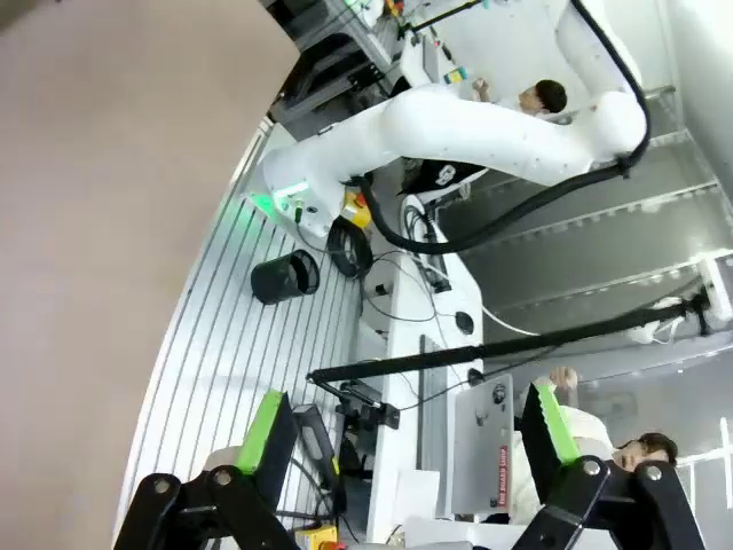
As seen in the photo, which lies farther from the camera: the point at (91,523) or the point at (442,122)? -> The point at (442,122) is further away.
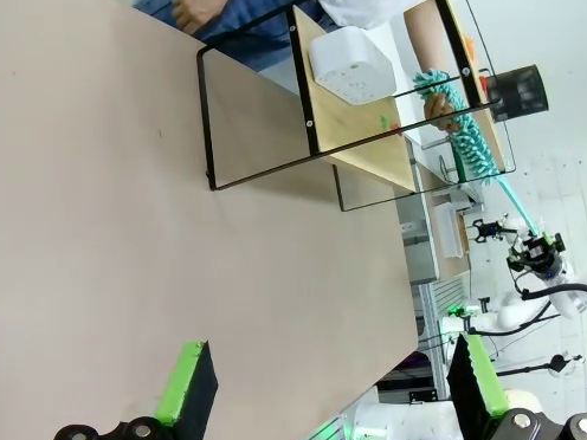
As seen in the photo, which lies farther from the camera: the point at (82,101) or the point at (572,342)? -> The point at (572,342) is further away.
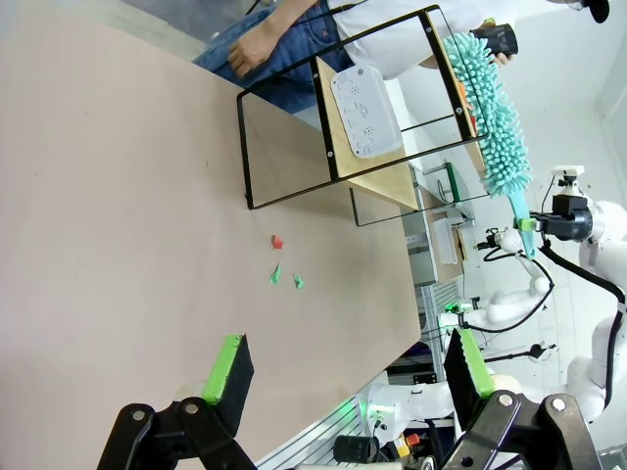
As seen in the photo, which lies farther from the camera: the point at (113,332) or the point at (173,413)? -> The point at (113,332) is further away.
